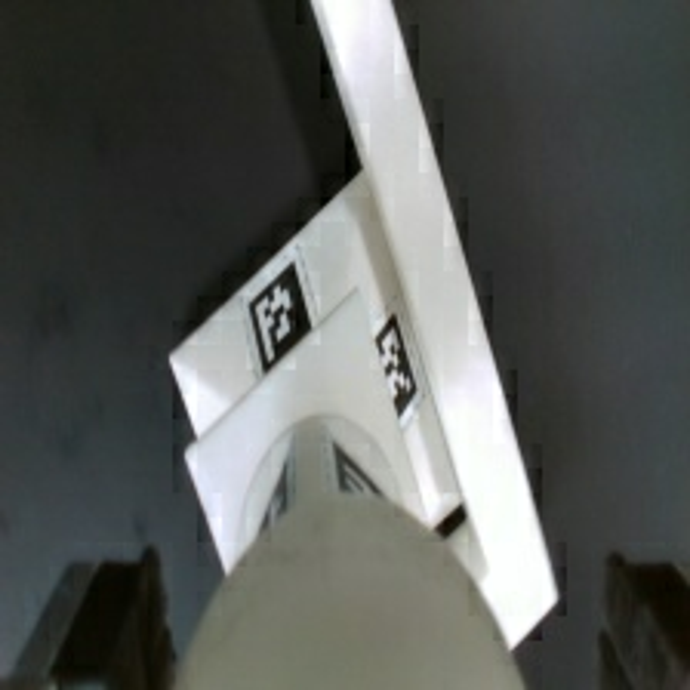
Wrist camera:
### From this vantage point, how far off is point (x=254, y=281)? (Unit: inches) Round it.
7 inches

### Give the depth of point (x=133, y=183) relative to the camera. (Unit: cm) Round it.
19 centimeters

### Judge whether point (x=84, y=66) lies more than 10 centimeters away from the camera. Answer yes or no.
yes

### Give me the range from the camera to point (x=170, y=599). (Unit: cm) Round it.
20 centimeters

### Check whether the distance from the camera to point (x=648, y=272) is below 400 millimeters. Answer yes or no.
yes

